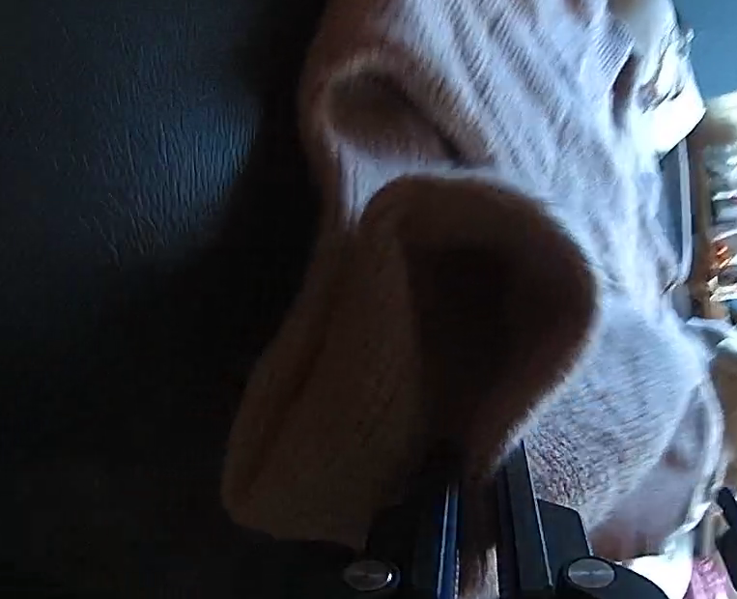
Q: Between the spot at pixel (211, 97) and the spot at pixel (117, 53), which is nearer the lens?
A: spot at pixel (117, 53)
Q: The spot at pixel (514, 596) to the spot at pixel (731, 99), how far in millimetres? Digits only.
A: 1825
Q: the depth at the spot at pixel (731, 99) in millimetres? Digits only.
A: 1447
